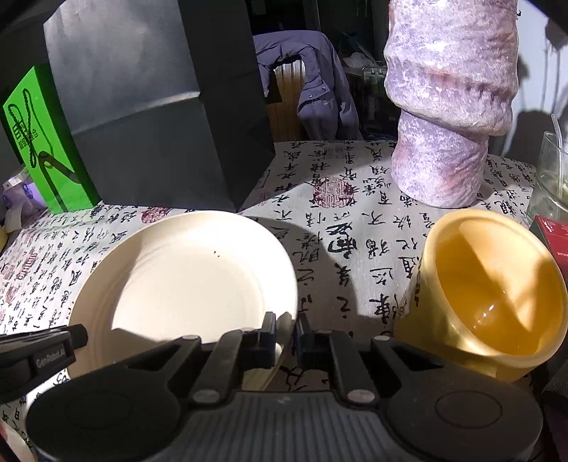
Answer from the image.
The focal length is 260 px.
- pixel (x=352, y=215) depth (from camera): 24.6 cm
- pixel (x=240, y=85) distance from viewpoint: 22.4 cm
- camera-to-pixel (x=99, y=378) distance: 5.3 cm
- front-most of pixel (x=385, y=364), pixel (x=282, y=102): pixel (x=385, y=364)
